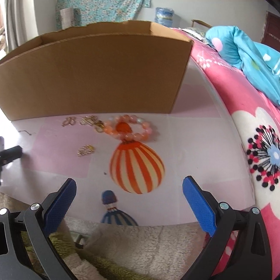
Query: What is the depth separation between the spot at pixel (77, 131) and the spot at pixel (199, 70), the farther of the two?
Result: The depth of the spot at pixel (199, 70) exceeds that of the spot at pixel (77, 131) by 12.5 cm.
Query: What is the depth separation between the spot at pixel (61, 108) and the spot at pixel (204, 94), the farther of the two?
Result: The depth of the spot at pixel (204, 94) exceeds that of the spot at pixel (61, 108) by 6.8 cm.
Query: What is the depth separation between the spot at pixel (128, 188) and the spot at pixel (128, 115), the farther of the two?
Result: The depth of the spot at pixel (128, 115) exceeds that of the spot at pixel (128, 188) by 5.6 cm.
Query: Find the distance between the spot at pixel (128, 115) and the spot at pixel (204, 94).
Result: The distance separating the spot at pixel (128, 115) and the spot at pixel (204, 94) is roughly 16.2 cm.
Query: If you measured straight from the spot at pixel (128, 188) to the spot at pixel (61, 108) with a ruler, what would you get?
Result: The straight-line distance between the spot at pixel (128, 188) and the spot at pixel (61, 108) is 13.9 cm.
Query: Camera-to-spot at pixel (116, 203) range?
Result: The spot at pixel (116, 203) has a depth from the camera of 11.6 cm.
